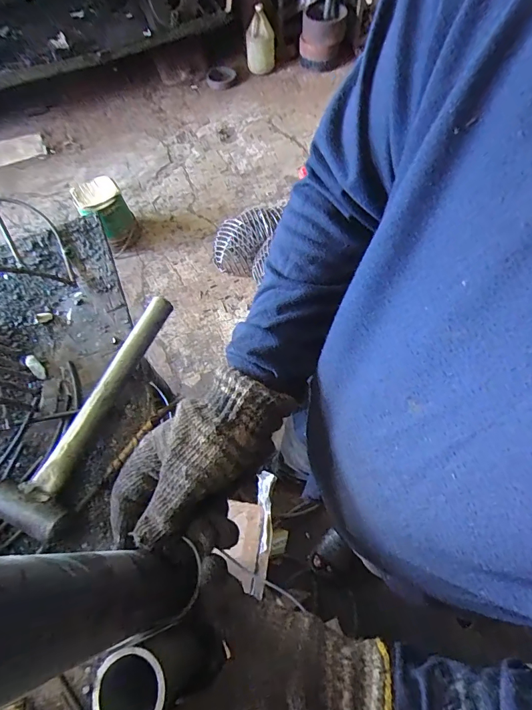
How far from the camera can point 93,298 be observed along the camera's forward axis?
450 mm

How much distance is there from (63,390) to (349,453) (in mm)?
300

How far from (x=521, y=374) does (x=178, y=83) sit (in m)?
2.376

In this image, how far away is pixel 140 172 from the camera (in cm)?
178.8

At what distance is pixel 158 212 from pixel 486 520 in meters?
1.775

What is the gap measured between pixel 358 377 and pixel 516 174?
145 millimetres

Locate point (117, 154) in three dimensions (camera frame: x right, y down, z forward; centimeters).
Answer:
(-69.1, -93.4, 182.9)

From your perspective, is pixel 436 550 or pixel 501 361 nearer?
pixel 501 361

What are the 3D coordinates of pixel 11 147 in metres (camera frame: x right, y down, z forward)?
(-1.236, -1.009, 1.912)

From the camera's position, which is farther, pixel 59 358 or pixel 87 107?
pixel 87 107

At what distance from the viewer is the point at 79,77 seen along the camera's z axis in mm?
1677

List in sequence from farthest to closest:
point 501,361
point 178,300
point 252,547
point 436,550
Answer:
1. point 178,300
2. point 252,547
3. point 436,550
4. point 501,361

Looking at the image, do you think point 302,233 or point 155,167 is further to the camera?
point 155,167

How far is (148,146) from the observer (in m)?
1.905

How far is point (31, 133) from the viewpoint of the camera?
1.882m

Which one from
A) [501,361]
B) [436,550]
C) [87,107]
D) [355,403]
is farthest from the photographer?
[87,107]

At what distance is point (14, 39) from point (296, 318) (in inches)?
87.64

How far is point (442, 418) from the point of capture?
0.699 feet

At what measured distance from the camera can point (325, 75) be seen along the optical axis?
7.146 feet

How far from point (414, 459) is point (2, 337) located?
0.435m

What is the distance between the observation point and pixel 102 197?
148.1cm

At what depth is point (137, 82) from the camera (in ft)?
5.958

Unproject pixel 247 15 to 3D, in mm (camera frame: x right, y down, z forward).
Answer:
(-94, -1735, 2012)
